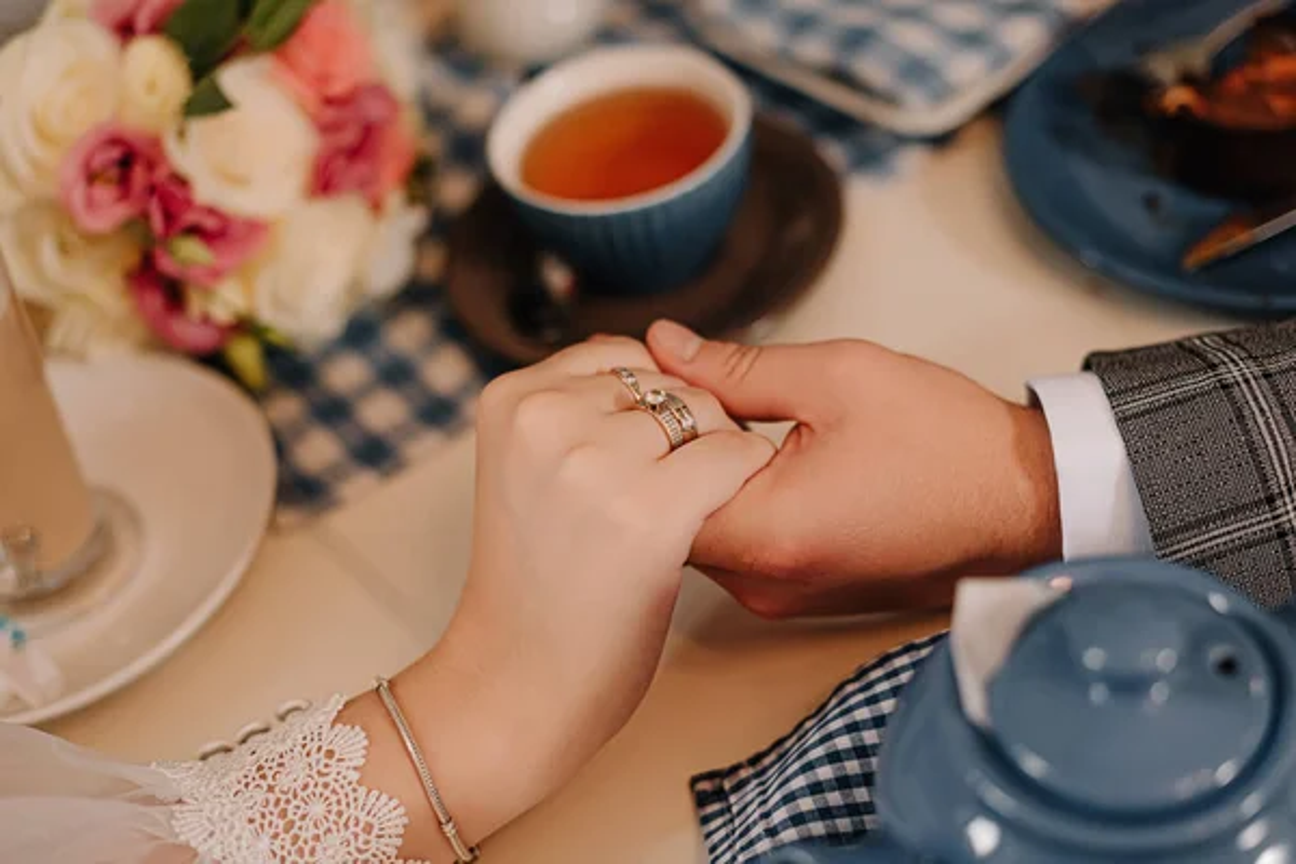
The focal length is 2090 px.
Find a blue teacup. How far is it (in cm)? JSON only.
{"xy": [649, 217], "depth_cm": 78.5}
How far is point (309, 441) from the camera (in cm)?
81.9
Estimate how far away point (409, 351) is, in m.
0.850
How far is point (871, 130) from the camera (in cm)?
90.3
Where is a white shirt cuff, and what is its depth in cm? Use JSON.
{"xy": [1091, 469], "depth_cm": 66.2}
